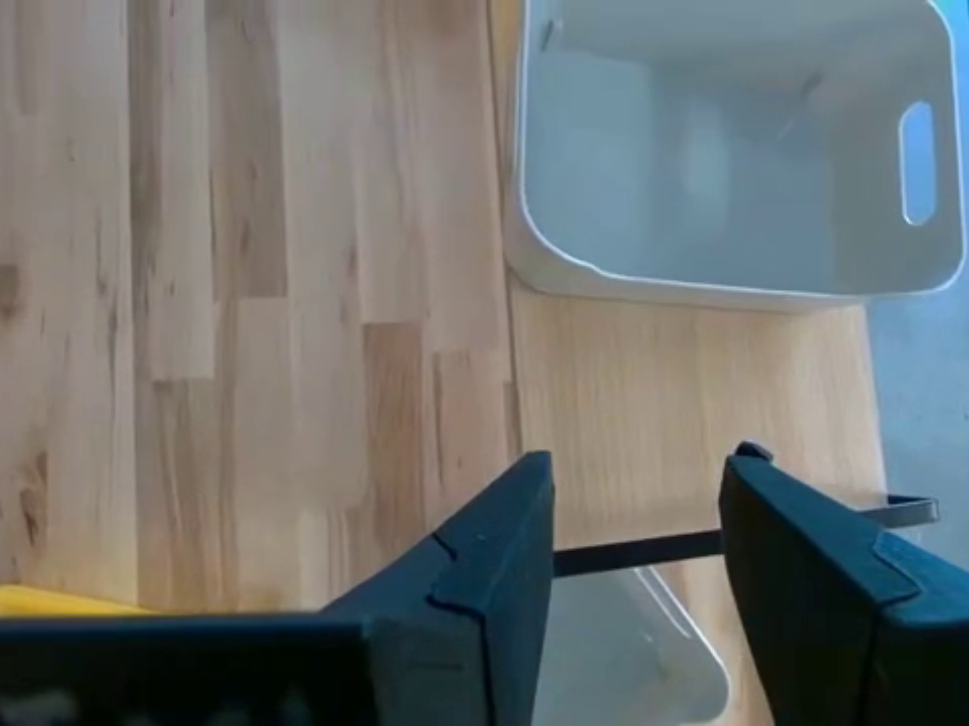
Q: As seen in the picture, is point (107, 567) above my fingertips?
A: no
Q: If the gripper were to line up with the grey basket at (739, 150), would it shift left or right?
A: right
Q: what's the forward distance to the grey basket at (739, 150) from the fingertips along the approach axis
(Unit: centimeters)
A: 27.1 centimeters
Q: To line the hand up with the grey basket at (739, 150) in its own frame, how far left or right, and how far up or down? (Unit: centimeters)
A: 7.6 centimeters right, 4.0 centimeters up
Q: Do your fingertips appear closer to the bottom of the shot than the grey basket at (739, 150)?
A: yes
